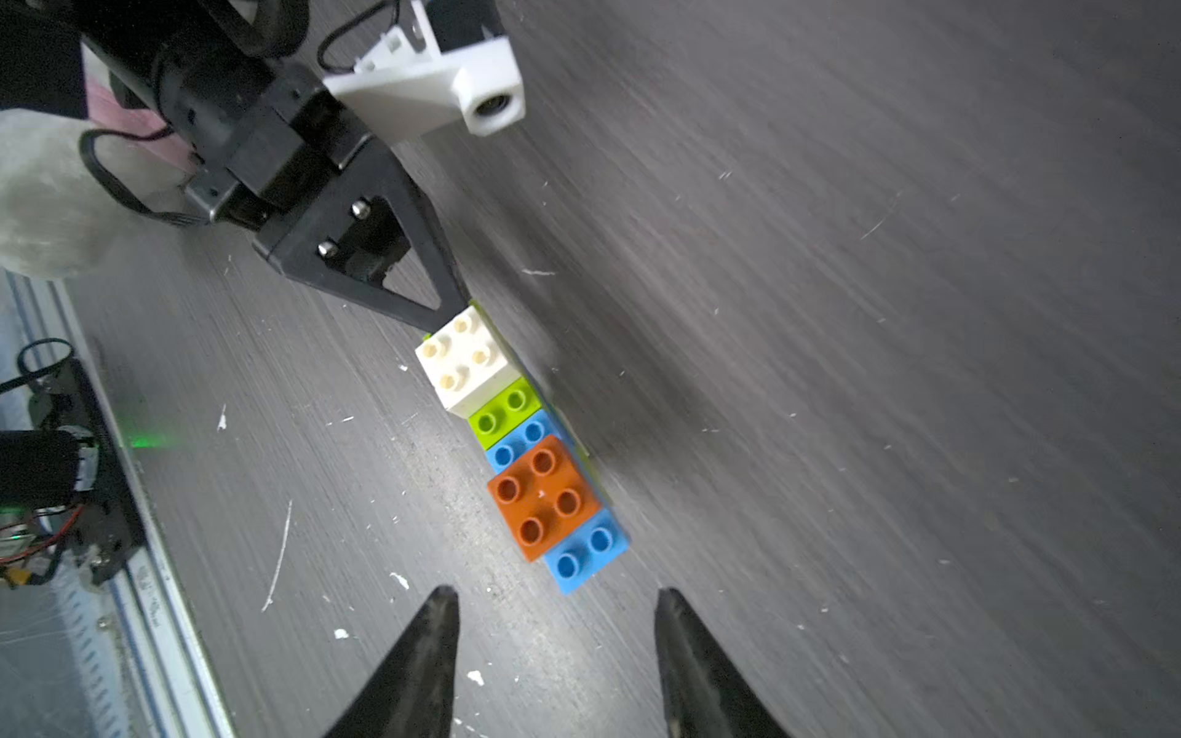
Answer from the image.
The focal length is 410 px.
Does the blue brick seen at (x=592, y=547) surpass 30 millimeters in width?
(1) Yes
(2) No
2
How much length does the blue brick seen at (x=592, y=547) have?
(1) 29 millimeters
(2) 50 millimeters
1
